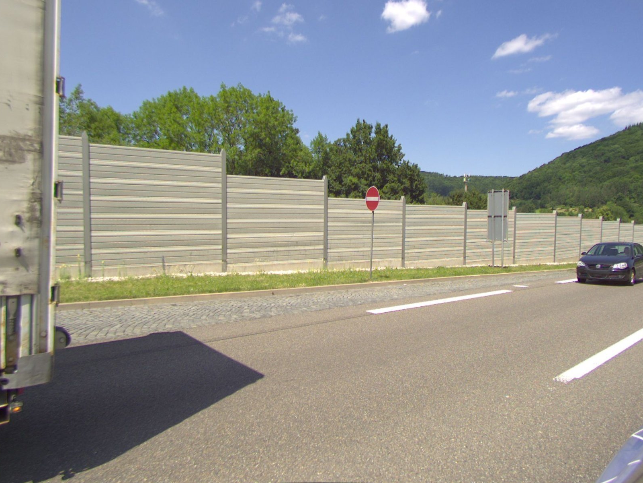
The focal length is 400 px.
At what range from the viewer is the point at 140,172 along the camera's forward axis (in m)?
12.2

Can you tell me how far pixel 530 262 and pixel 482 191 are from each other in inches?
1694

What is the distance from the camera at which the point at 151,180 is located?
12341 millimetres

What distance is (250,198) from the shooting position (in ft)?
45.7

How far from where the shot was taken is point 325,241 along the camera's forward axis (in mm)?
15536

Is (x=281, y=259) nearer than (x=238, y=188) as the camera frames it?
No

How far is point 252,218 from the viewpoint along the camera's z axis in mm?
13999

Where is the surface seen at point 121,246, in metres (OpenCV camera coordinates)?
(-6.01, 0.13, 12.02)

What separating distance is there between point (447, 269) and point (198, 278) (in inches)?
382

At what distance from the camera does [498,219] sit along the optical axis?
18.3m

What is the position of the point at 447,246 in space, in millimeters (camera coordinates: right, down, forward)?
(5968, 223, 18896)

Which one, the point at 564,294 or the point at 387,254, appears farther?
the point at 387,254

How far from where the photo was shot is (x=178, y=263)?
12.8m

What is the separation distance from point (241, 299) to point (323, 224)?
22.1 ft

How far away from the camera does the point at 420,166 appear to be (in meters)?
51.0

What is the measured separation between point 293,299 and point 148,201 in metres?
6.00

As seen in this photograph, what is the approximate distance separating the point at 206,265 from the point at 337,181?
34.1 metres

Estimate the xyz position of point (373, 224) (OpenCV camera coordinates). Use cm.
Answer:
(219, -68, 1671)

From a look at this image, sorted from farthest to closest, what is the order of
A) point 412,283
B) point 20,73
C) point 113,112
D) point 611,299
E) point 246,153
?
point 246,153 → point 412,283 → point 611,299 → point 113,112 → point 20,73

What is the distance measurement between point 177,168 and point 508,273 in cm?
1313

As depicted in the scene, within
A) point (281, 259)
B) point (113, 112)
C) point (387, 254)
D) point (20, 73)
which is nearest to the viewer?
point (20, 73)

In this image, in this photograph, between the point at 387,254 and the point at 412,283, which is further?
the point at 387,254

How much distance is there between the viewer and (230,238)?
44.8ft
